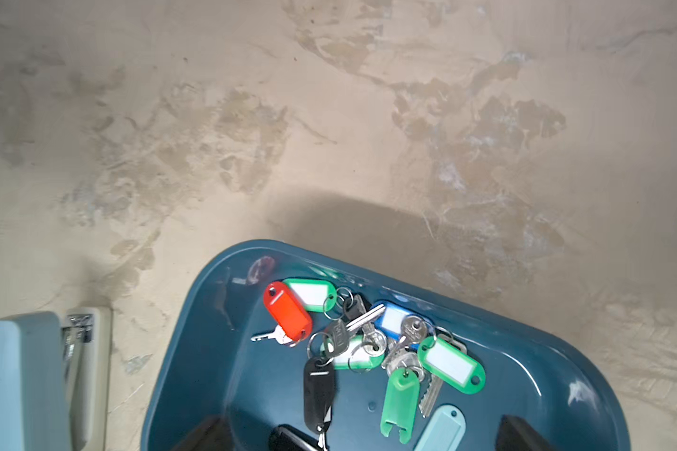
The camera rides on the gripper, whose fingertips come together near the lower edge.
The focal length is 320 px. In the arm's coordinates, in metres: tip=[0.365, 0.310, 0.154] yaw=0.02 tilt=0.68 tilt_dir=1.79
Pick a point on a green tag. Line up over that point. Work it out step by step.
Green tag: at (401, 399)
Where the gripper would land: (394, 373)
Offset right in the image ≈ 0.005 m
Offset up in the image ≈ -0.017 m
Image right, in the arm's axes = (cos(yaw), sin(yaw)) = (cos(0.02), sin(0.02)) = (1.000, 0.020)
Image up, in the arm's axes = (-sin(yaw), cos(yaw)) = (-0.020, 1.000)
Move = offset right * image right + offset up * image up = 0.005 * (1.000, 0.020) + (-0.017) * (-0.020, 1.000) = (0.005, -0.017) m
New position = tip + move = (0.365, 0.310) + (0.005, -0.017) = (0.370, 0.293) m
Distance to move = sqrt(0.005^2 + (-0.017)^2) = 0.018 m
Lined up before the move (within 0.02 m)? 0.018 < 0.02, so yes
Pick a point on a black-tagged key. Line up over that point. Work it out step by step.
Black-tagged key: at (318, 368)
Where the gripper would land: (394, 373)
Offset right in the image ≈ -0.056 m
Offset up in the image ≈ 0.002 m
Image right, in the arm's axes = (cos(yaw), sin(yaw)) = (cos(0.02), sin(0.02)) = (1.000, 0.020)
Image up, in the arm's axes = (-sin(yaw), cos(yaw)) = (-0.020, 1.000)
Move = offset right * image right + offset up * image up = -0.056 * (1.000, 0.020) + 0.002 * (-0.020, 1.000) = (-0.056, 0.001) m
New position = tip + move = (0.365, 0.310) + (-0.056, 0.001) = (0.309, 0.311) m
Distance to move = sqrt((-0.056)^2 + 0.001^2) = 0.056 m
Lined up before the move (within 0.02 m)? 0.056 >= 0.02, so no
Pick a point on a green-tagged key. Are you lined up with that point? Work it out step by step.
Green-tagged key: at (441, 358)
Where the gripper would land: (394, 373)
Offset right in the image ≈ 0.033 m
Offset up in the image ≈ 0.010 m
Image right, in the arm's axes = (cos(yaw), sin(yaw)) = (cos(0.02), sin(0.02)) = (1.000, 0.020)
Image up, in the arm's axes = (-sin(yaw), cos(yaw)) = (-0.020, 1.000)
Move = offset right * image right + offset up * image up = 0.033 * (1.000, 0.020) + 0.010 * (-0.020, 1.000) = (0.033, 0.011) m
New position = tip + move = (0.365, 0.310) + (0.033, 0.011) = (0.398, 0.321) m
Distance to move = sqrt(0.033^2 + 0.011^2) = 0.035 m
Lined up (within 0.02 m)? 0.035 >= 0.02, so no
